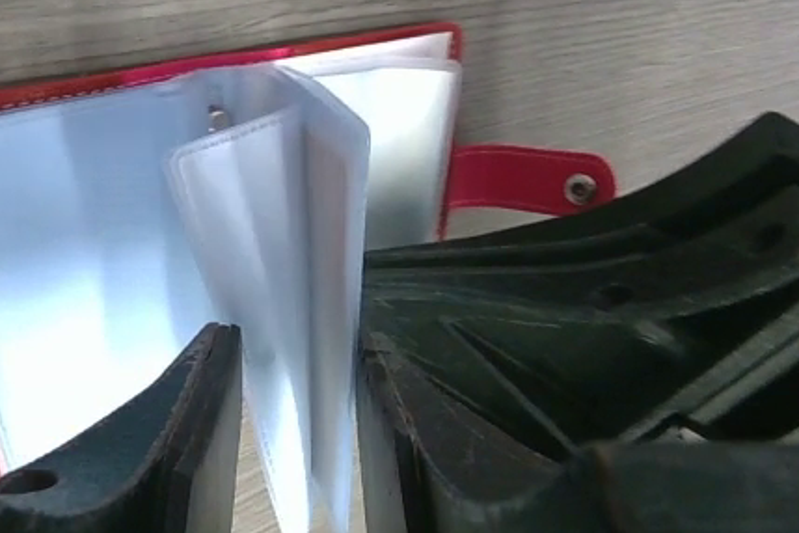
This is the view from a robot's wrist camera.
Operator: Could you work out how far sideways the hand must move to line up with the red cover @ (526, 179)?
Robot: Right 0.069 metres.
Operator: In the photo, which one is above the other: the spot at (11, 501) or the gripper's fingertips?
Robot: The gripper's fingertips.
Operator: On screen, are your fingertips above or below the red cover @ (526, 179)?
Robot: Below.
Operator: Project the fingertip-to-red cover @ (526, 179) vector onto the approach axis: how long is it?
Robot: 0.078 metres.
